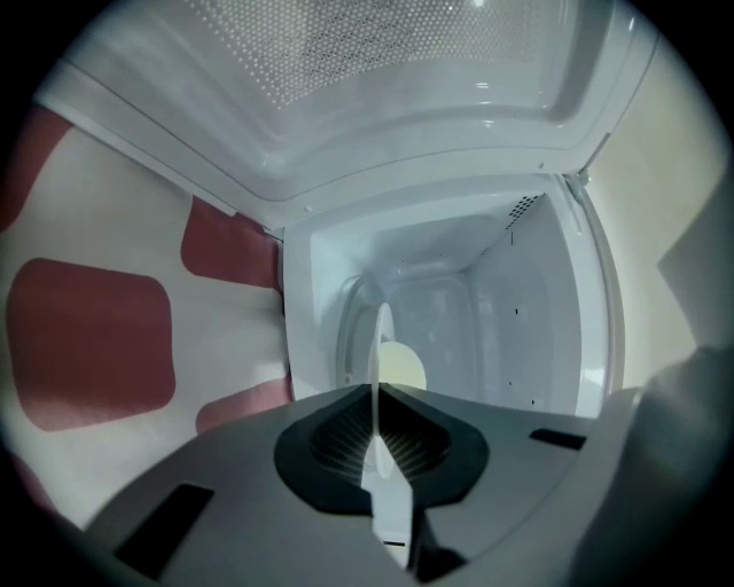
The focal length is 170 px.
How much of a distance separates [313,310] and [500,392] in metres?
0.30

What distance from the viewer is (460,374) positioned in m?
0.30

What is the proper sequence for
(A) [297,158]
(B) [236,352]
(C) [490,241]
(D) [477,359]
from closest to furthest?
(A) [297,158] → (B) [236,352] → (C) [490,241] → (D) [477,359]

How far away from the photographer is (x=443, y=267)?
30.1 centimetres

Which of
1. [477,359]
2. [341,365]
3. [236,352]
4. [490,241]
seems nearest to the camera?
[236,352]

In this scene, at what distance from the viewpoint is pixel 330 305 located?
136 mm

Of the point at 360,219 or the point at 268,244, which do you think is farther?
the point at 268,244

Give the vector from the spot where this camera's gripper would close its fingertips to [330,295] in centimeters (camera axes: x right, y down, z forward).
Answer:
(-3.9, -5.5, 2.9)

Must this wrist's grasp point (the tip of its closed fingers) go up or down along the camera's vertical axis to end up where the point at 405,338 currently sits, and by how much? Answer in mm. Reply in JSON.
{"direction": "down", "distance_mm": 32}

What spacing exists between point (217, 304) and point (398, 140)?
0.14 m

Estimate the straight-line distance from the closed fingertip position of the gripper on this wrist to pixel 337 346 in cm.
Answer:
4.0

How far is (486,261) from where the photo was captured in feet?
0.71

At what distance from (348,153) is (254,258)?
0.339ft

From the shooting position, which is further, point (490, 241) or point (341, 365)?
point (490, 241)

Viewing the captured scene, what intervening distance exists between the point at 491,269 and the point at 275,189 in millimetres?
260

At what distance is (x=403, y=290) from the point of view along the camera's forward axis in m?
0.35

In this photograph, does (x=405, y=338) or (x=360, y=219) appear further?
(x=405, y=338)

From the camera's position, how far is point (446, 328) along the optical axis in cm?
32.1

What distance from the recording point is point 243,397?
9.3 cm

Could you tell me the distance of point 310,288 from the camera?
0.389ft

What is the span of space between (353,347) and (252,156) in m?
0.16

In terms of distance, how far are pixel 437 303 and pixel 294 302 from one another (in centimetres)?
28.3

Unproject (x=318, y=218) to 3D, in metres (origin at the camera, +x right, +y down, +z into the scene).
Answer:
(-0.036, -0.056, 0.113)

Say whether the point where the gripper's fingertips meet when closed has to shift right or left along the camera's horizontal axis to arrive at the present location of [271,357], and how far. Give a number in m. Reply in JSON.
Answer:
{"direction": "left", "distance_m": 0.085}

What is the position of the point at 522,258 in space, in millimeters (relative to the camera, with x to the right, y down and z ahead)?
(145, -37, 129)

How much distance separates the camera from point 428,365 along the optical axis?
1.069 feet

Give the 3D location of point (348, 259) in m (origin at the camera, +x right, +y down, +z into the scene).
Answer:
(-0.022, -0.041, 0.183)
